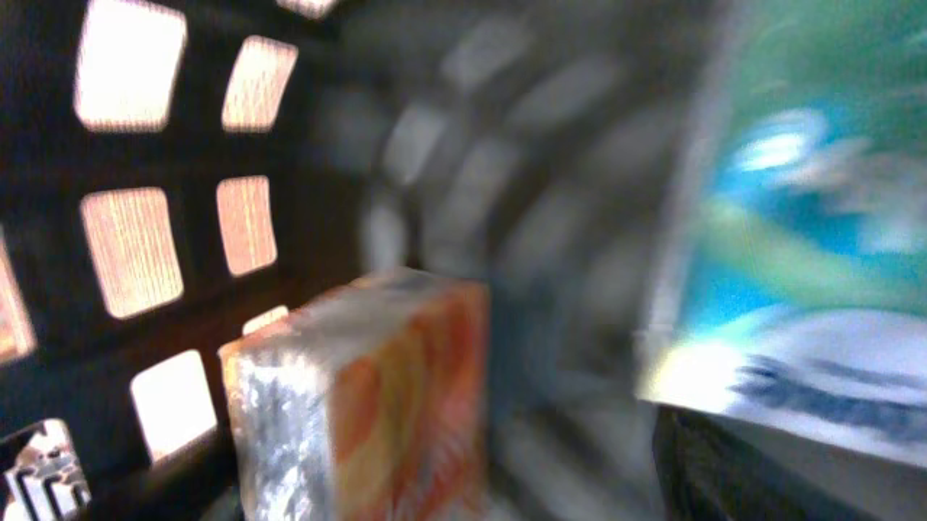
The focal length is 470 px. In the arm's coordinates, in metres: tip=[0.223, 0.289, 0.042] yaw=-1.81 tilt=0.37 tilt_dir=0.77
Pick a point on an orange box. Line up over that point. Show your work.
Orange box: pixel (362, 405)
Going straight down, the gripper lands at: (484, 387)
Gap right in the image ≈ -0.007 m
Gap up in the image ≈ 0.019 m, after correcting for the viewing angle (in raw pixels, the point is below the landing spot)
Image right, in the arm's axes = (cos(yaw), sin(yaw)) = (cos(-1.81), sin(-1.81)) = (-0.237, -0.972)
Image up, in the arm's axes = (-sin(yaw), cos(yaw)) = (0.972, -0.237)
Move = gap right · image right + gap up · image up = -0.007 · (-0.237, -0.972) + 0.019 · (0.972, -0.237) = (0.020, 0.002) m
Goal = tip + move = (0.223, 0.289) + (0.020, 0.002) = (0.243, 0.291) m
Distance to move = √(0.020² + 0.002²) = 0.02010 m
Lined up already (within 0.02 m)? 0.02010 ≥ 0.02, so no
